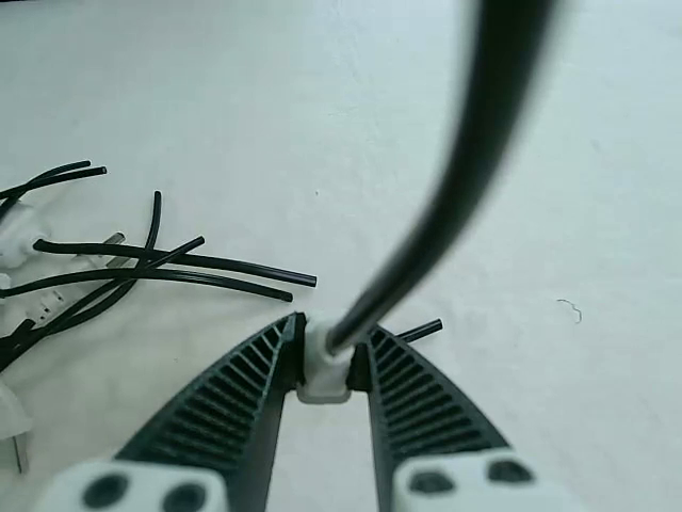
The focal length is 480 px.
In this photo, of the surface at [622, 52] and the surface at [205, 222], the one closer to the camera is the surface at [205, 222].
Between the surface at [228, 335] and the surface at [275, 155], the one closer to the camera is the surface at [228, 335].
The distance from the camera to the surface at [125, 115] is 0.31 metres.
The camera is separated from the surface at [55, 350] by 0.22 metres.
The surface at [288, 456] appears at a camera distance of 0.20 metres.
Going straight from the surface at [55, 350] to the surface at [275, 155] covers 0.15 metres.
